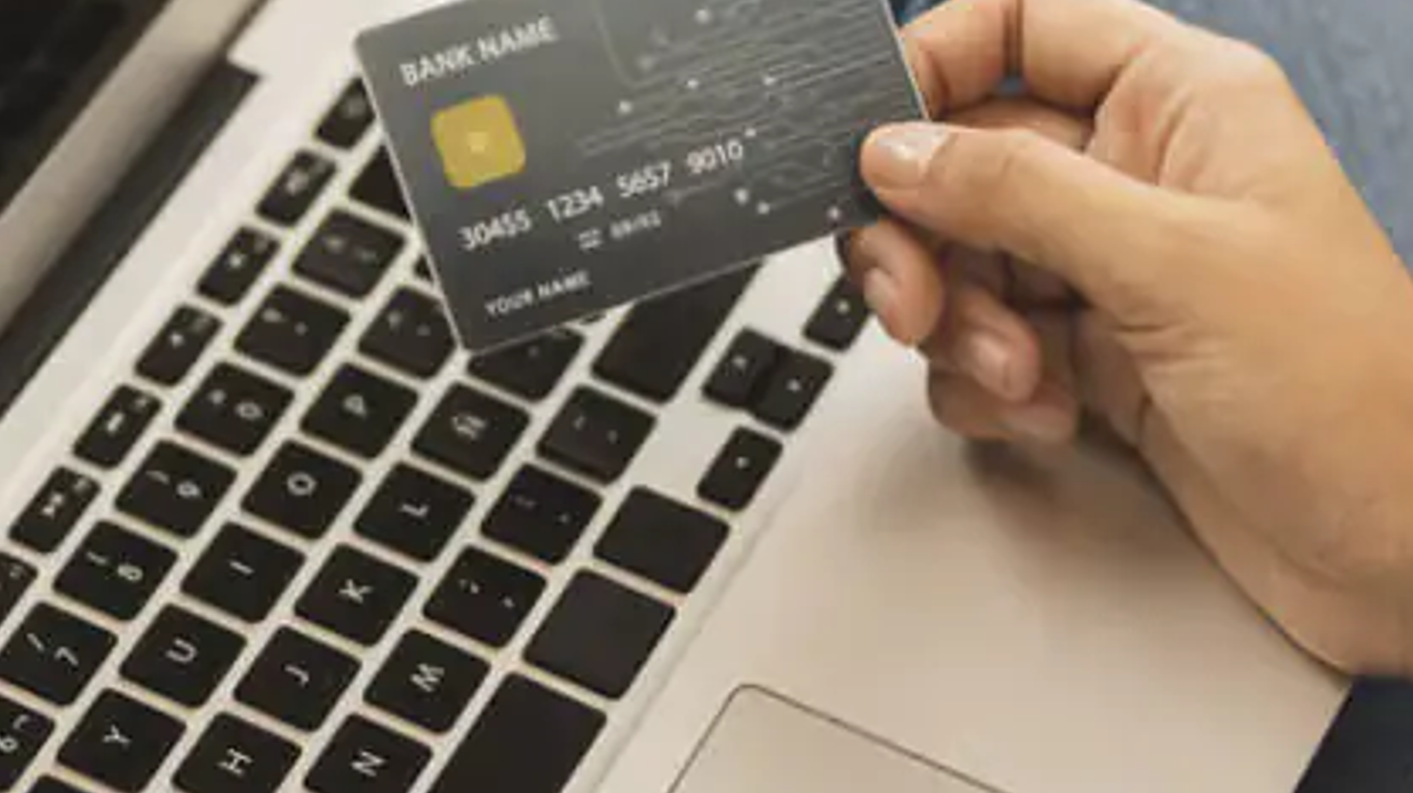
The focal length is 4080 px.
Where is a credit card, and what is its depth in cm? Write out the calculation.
Location: (638, 113)
Opposite edges: (418, 211), (889, 11)
Span in pixels = √((889 - 418)² + (211 - 11)²) = 512 px
Actual span ≈ 8.9 cm
Distance from the camera = focal length · actual span / span in pixels = 4080 · 8.9 / 512 = 70.9 cm
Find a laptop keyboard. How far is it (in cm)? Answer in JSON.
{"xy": [160, 767], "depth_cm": 70.0}
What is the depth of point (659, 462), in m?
0.736
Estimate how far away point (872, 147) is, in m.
0.709
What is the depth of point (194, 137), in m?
0.764
